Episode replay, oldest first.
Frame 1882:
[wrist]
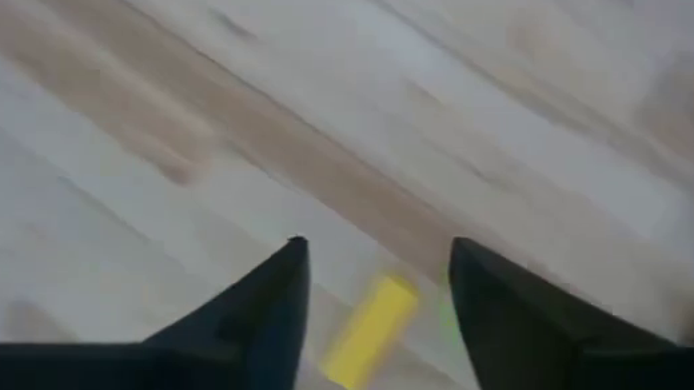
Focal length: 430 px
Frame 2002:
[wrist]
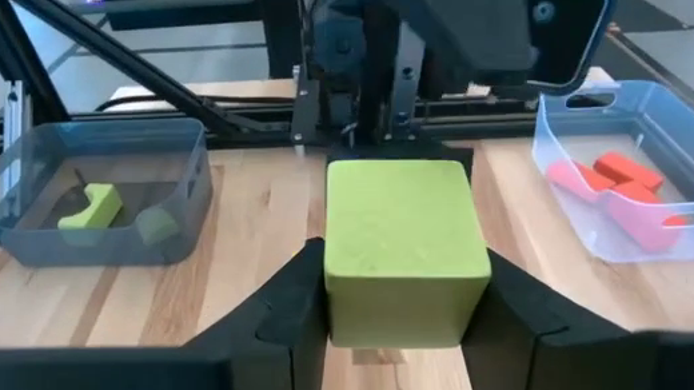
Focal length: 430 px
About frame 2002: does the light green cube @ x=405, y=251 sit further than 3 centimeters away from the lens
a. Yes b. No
a
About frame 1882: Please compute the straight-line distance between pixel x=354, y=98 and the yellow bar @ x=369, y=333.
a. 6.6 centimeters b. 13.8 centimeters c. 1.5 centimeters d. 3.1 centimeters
b
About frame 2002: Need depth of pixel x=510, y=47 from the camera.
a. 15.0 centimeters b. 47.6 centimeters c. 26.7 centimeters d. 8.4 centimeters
d
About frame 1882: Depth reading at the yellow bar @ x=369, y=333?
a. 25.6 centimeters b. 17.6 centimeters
a
